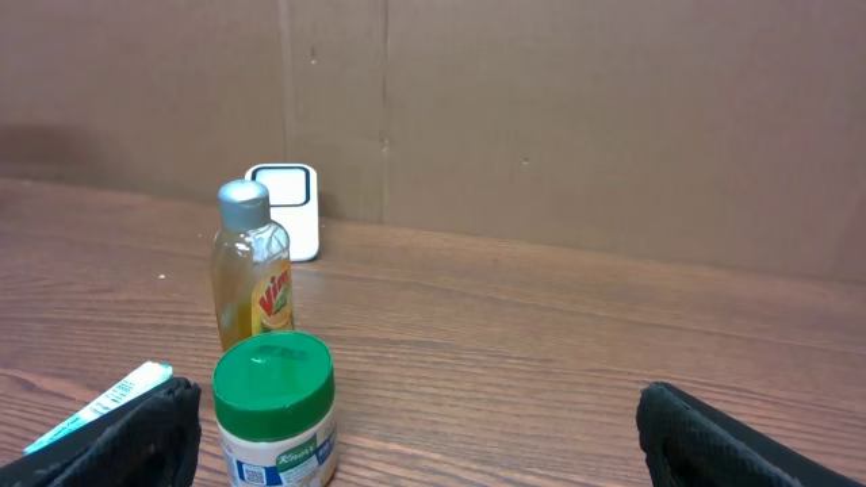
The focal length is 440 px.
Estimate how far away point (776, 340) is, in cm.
44.2
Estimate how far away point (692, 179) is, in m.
0.546
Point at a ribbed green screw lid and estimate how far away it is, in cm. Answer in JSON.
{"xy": [275, 369], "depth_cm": 24.6}
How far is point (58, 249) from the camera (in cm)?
52.4
